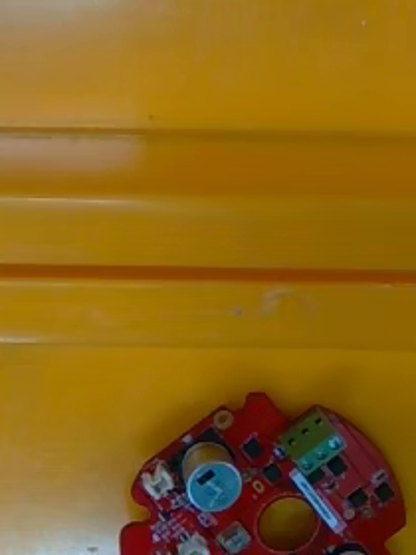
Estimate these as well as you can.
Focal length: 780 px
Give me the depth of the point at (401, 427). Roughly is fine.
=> 245 millimetres.
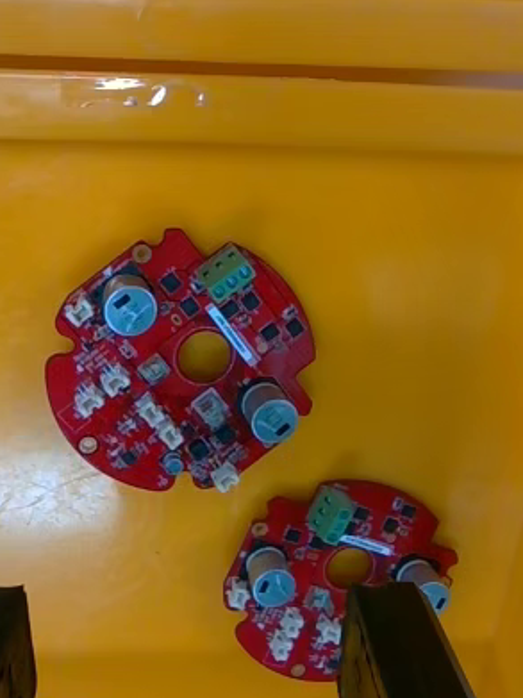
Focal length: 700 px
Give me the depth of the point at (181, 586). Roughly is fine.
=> 294 millimetres.
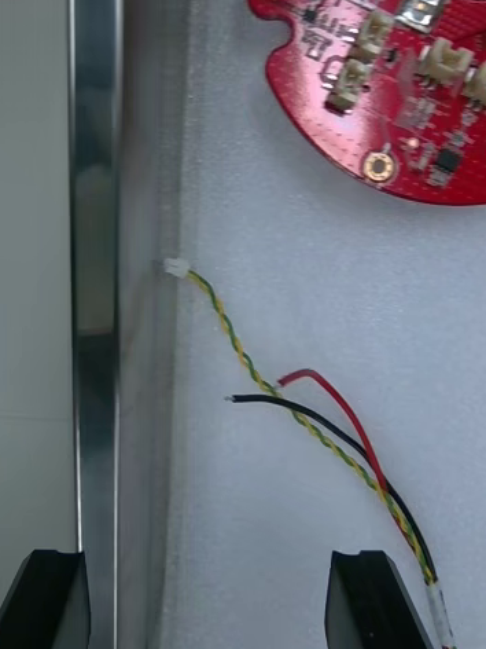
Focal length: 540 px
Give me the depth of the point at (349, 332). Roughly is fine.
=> 150 millimetres.
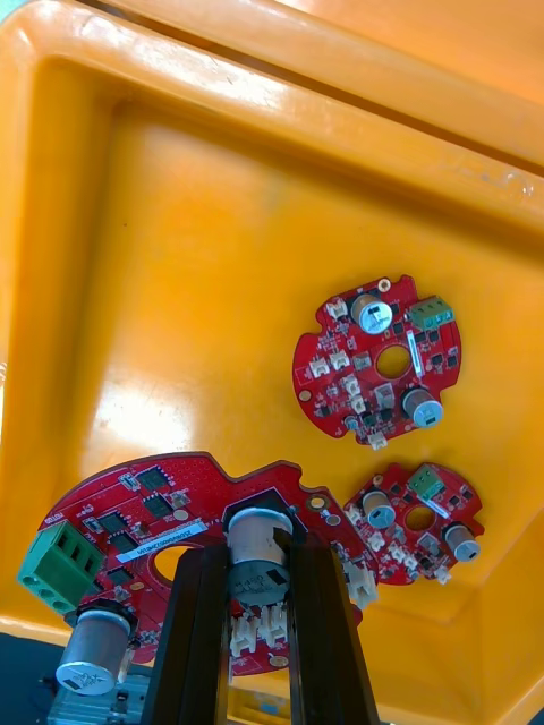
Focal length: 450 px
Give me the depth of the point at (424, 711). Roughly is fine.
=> 273 millimetres.
